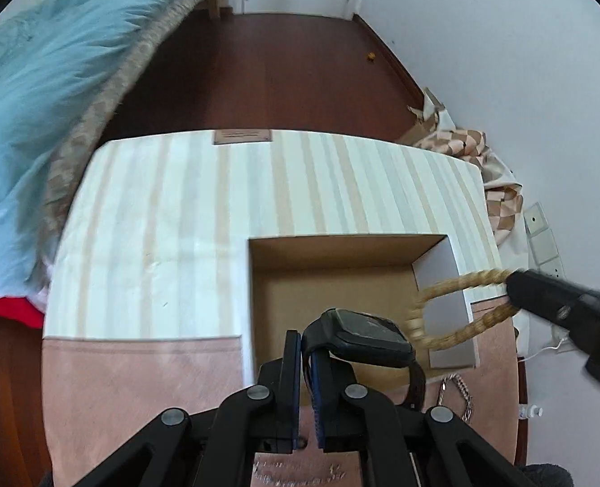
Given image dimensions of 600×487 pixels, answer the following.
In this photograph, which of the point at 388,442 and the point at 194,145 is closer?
the point at 388,442

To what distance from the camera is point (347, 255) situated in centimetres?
24.6

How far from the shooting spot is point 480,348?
25.3cm

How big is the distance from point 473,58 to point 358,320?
46.54 inches

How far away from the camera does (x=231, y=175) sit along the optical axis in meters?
0.306

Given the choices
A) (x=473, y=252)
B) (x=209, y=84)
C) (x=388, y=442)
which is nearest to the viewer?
(x=388, y=442)

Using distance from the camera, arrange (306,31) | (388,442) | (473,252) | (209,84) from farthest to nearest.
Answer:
(306,31) > (209,84) > (473,252) > (388,442)

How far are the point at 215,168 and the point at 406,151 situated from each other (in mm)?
263

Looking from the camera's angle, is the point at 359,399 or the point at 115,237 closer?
the point at 359,399

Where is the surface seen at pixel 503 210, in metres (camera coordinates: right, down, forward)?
(0.568, -0.104, 0.615)

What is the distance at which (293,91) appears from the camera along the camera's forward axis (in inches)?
43.41

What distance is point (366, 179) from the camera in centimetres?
32.8

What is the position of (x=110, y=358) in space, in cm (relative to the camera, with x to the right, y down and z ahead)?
(-18.5, 10.7, 20.4)

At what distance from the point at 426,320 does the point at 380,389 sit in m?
0.086

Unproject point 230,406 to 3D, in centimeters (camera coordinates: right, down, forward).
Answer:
(-2.1, 4.8, 7.0)

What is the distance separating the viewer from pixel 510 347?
0.842 ft

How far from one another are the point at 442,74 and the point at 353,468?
137.3 cm

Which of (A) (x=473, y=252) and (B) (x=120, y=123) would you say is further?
(B) (x=120, y=123)

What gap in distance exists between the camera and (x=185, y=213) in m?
0.279

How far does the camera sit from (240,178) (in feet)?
1.001

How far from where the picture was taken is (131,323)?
0.729ft

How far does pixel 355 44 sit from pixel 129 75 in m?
1.574

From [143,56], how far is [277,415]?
769mm
